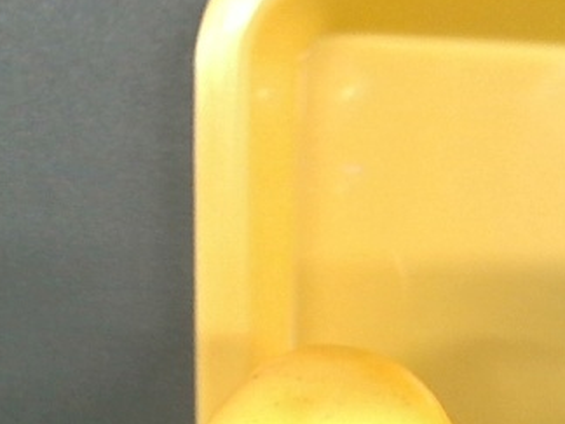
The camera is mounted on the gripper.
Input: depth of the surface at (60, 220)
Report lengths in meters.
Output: 0.223 m
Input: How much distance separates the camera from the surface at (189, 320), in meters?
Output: 0.221 m
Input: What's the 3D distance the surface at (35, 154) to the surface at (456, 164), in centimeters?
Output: 13.0 cm
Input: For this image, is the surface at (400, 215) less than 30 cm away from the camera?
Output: yes
